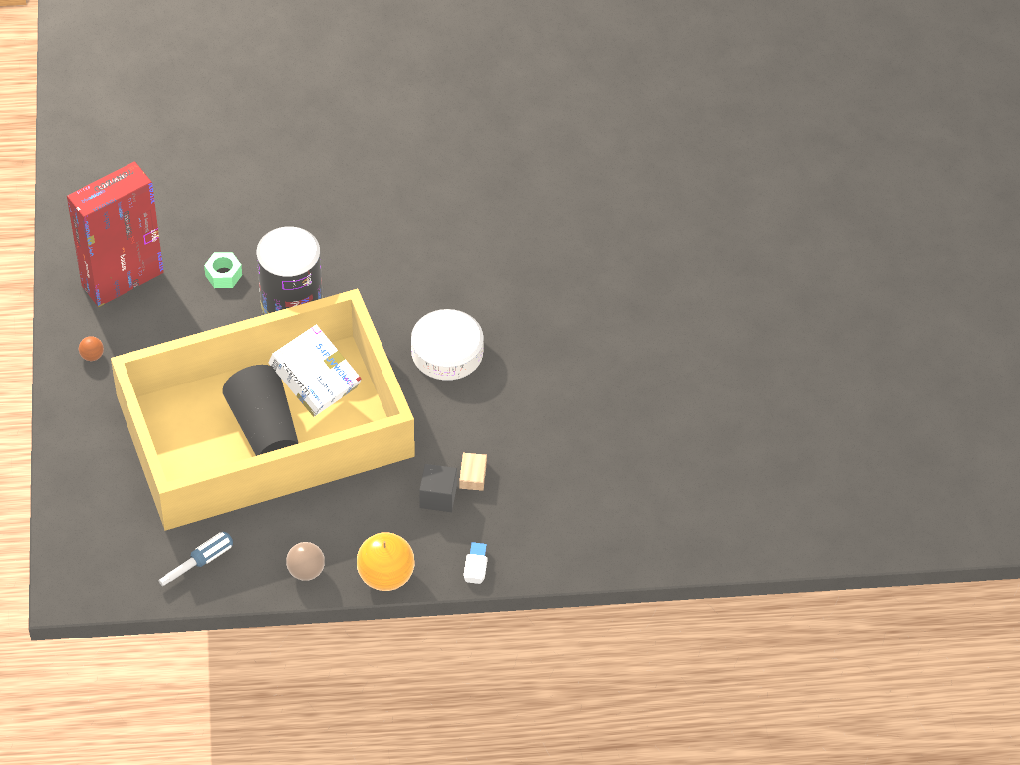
lens-to-cup at (261, 408) distance ... 3.28 meters
the can at (447, 344) camera range ... 3.38 meters
distance between the can at (447, 344) and the cup at (261, 408) ... 0.24 meters
